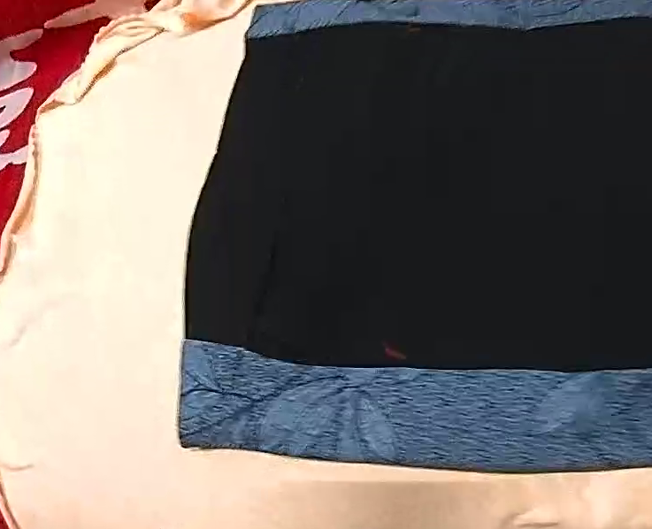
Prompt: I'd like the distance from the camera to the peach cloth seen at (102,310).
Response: 378 millimeters

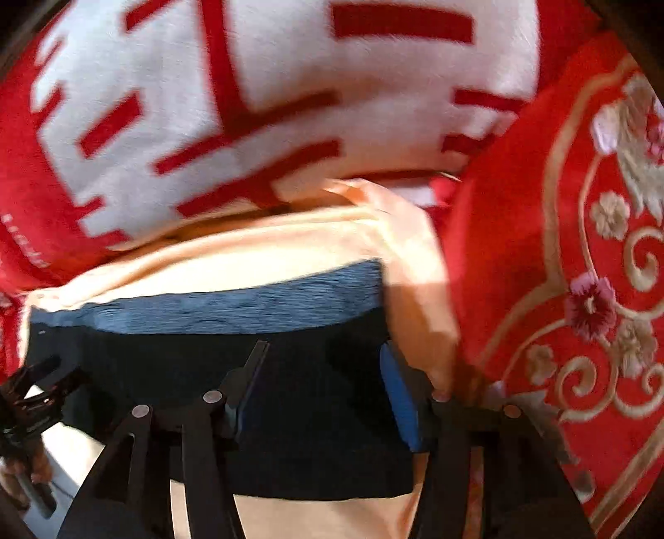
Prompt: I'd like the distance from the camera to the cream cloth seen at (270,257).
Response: 195 millimeters

